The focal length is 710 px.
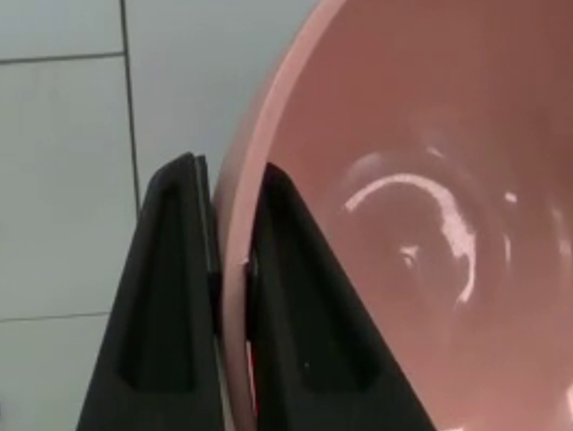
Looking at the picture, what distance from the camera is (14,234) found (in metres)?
0.476

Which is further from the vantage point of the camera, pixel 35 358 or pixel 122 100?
pixel 35 358

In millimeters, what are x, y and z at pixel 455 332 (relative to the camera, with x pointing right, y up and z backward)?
(43, -31, -195)

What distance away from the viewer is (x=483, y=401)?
193 mm

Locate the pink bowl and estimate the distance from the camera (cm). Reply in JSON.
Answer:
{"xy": [565, 193], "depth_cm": 20.0}

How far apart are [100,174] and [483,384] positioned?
0.323m

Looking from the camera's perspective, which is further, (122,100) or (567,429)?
(122,100)

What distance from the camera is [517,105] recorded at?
188mm

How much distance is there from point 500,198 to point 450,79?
0.127ft

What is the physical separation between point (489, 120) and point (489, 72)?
14mm

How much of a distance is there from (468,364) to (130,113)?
0.985ft

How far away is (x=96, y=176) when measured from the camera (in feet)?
1.506

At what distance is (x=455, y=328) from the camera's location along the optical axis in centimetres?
19.5

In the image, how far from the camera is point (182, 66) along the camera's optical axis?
1.385ft

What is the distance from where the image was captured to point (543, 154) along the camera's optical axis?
0.196m

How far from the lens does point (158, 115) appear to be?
1.444 feet

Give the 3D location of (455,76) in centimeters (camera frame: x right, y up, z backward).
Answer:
(3.9, 3.3, -17.8)
